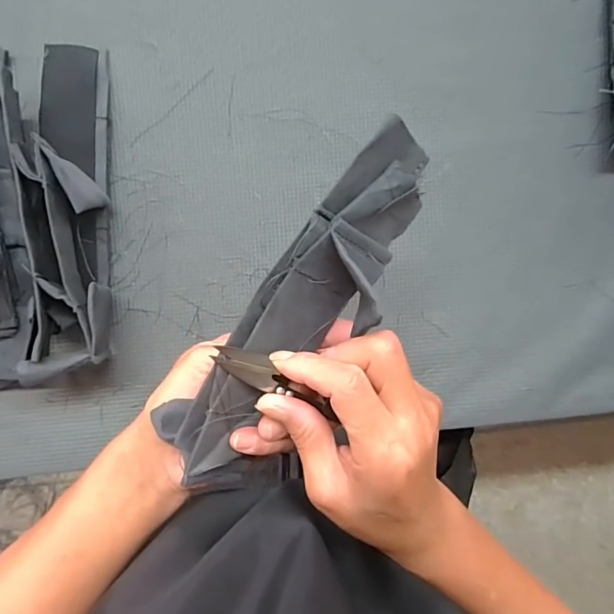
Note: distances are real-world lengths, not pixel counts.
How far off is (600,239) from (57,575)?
43.4 cm

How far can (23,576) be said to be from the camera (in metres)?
0.243

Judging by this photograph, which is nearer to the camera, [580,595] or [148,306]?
[148,306]

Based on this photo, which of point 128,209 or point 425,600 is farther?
point 128,209

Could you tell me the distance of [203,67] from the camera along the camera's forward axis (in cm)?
33.1

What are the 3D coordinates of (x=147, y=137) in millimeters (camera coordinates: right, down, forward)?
(-120, -127, 331)

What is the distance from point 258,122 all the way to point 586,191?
26.4 cm

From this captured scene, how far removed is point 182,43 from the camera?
12.94 inches

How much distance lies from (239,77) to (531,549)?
1.385 metres

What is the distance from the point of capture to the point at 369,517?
0.206 m

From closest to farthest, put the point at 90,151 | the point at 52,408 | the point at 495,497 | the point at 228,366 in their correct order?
the point at 228,366 → the point at 90,151 → the point at 52,408 → the point at 495,497

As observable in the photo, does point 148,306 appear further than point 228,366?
Yes

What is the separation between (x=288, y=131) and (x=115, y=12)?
155mm

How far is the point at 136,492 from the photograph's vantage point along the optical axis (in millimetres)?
247

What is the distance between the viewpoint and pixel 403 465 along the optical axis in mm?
189

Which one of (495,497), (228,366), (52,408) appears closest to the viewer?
(228,366)

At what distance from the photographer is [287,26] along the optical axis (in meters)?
0.331

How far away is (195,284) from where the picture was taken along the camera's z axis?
0.346 m

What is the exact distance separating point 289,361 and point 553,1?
0.357 metres

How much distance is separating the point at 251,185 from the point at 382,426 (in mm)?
222

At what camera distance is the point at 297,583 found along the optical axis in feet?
0.617

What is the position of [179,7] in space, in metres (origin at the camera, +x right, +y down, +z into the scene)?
(-0.096, -0.224, 0.328)

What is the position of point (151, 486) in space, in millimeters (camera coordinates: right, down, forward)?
(-86, 97, 248)
